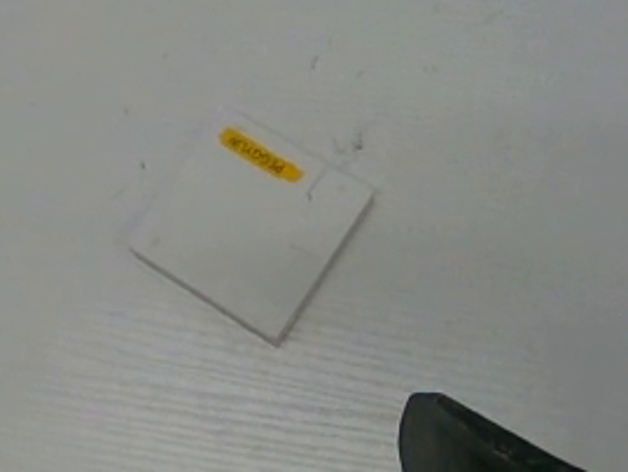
Q: Depth reading at the surface at (143, 33)? Report lengths in m. Format: JSON
A: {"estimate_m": 0.428}
Q: I need to know if the surface at (526, 452) is closer than 0.3 m to the camera. Format: JSON
A: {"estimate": true}
Q: What is the Euclidean distance between the surface at (94, 253) and the surface at (353, 253)? Report lengths in m. Format: JSON
A: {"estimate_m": 0.112}
